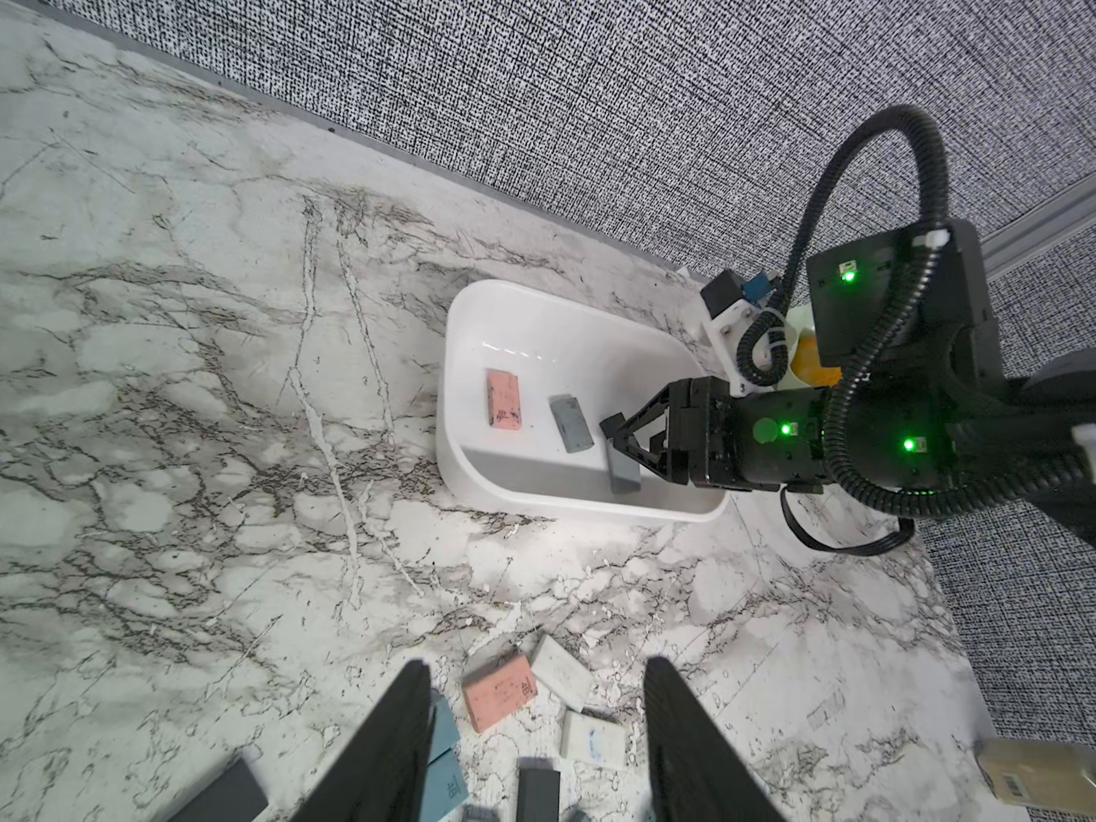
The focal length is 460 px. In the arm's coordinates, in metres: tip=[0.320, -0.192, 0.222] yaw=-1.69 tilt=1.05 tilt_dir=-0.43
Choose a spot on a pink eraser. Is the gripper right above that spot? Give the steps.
Pink eraser: at (495, 694)
Spot straight below the gripper: (357, 686)
Offset right in the image ~ 0.079 m
Offset up in the image ~ -0.005 m
Image right, in the arm's axes = (cos(yaw), sin(yaw)) = (cos(-1.69), sin(-1.69)) = (-0.119, -0.993)
Image up, in the arm's axes = (-sin(yaw), cos(yaw)) = (0.993, -0.119)
Move = offset right * image right + offset up * image up = 0.079 * (-0.119, -0.993) + (-0.005) * (0.993, -0.119) = (-0.014, -0.078) m
Goal = tip + move = (0.320, -0.192) + (-0.014, -0.078) = (0.306, -0.270) m
Length of the move = sqrt((-0.014)**2 + (-0.078)**2) = 0.079 m
Lined up (within 0.02 m)? 0.079 >= 0.02, so no
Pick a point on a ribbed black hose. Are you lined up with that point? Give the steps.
Ribbed black hose: at (924, 506)
Spot straight below the gripper: (357, 686)
Offset right in the image ~ 0.176 m
Offset up in the image ~ 0.058 m
Image right, in the arm's axes = (cos(yaw), sin(yaw)) = (cos(-1.69), sin(-1.69)) = (-0.119, -0.993)
Image up, in the arm's axes = (-sin(yaw), cos(yaw)) = (0.993, -0.119)
Move = offset right * image right + offset up * image up = 0.176 * (-0.119, -0.993) + 0.058 * (0.993, -0.119) = (0.037, -0.182) m
Goal = tip + move = (0.320, -0.192) + (0.037, -0.182) = (0.357, -0.374) m
Length of the move = sqrt(0.037**2 + (-0.182)**2) = 0.186 m
Lined up (within 0.02 m)? 0.186 >= 0.02, so no
